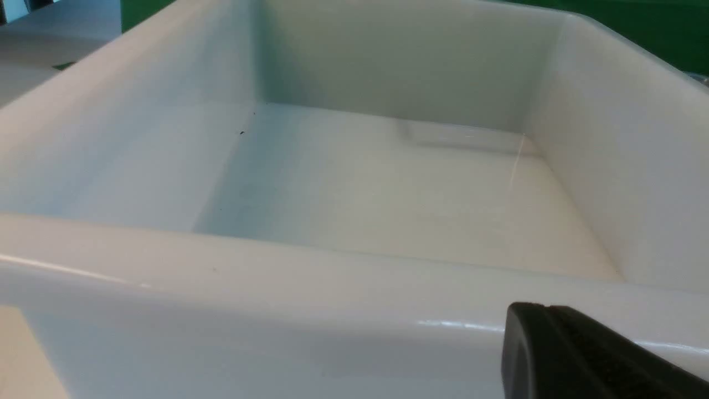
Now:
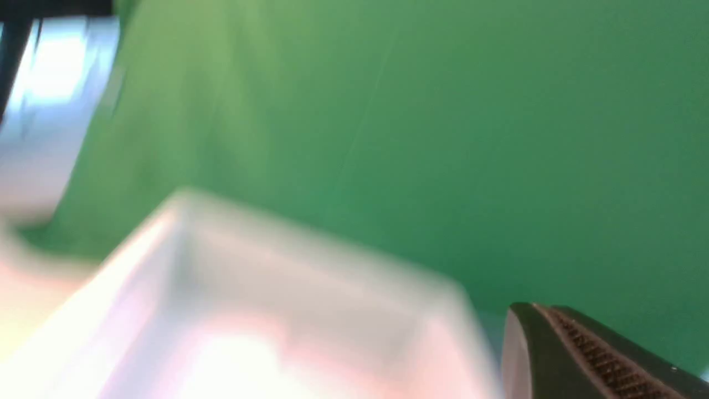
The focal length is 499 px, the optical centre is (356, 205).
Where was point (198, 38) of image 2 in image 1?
out of view
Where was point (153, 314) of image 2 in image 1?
[244, 106]
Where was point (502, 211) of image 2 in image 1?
out of view
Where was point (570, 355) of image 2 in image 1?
on the gripper
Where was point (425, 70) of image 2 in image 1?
out of view
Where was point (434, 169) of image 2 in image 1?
out of view
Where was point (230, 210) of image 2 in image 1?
out of view
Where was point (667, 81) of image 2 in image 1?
out of view
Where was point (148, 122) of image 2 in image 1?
out of view
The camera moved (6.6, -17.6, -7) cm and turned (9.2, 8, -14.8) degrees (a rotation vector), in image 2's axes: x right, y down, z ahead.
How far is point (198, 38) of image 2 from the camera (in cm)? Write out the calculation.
In image 1: out of view, so can't triangulate
Estimated depth ≈ 58.5 cm
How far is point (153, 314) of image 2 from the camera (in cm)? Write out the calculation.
In image 1: (244, 106)
Lens distortion: small
With the camera's turn undone = (244, 106) rotated by (-9.2, -8, 14.8) degrees = (192, 150)
Shift in y = 150 - 314 = -164 px
Pixels from centre = 150 - 205 = -55 px
Depth = (focal length × move down - pixels from centre × move ahead) / shift = (499 × (-17.6) - (-55) × (-7)) / (-164) = (-8782.4 - 385) / (-164) = -9167.4 / (-164) = 55.9 cm
